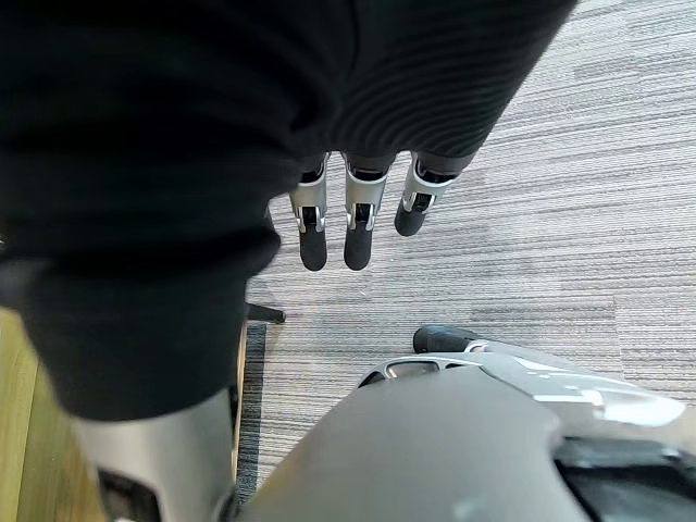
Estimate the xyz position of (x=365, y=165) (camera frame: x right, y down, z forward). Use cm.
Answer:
(1.0, -3.9, 12.0)

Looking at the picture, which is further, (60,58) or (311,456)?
(311,456)

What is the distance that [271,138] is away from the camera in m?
0.049

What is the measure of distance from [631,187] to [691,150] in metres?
0.093

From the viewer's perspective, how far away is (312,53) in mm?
45

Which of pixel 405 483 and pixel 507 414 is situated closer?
pixel 405 483

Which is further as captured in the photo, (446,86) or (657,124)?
(657,124)

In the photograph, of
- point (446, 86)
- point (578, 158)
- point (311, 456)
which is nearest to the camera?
point (446, 86)

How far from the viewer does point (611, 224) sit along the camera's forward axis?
0.481m

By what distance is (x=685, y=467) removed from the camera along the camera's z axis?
8.0cm

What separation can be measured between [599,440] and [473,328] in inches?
18.18

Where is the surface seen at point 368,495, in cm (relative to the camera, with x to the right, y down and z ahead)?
(0.7, 4.9, 7.4)

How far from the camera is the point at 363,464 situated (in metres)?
0.085

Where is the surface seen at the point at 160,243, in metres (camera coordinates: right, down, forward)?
(-0.025, -0.004, 0.046)

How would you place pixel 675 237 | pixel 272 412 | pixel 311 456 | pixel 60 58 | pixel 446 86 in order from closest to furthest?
pixel 60 58
pixel 446 86
pixel 311 456
pixel 675 237
pixel 272 412

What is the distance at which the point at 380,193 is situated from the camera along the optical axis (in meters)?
0.145

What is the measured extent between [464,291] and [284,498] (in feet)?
1.678

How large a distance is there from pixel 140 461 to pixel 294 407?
596 mm

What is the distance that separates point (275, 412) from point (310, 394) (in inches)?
3.15

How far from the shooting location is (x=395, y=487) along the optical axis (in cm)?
7.5

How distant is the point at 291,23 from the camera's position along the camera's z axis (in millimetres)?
40

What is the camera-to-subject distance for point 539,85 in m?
0.555

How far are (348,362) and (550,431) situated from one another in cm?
51.0
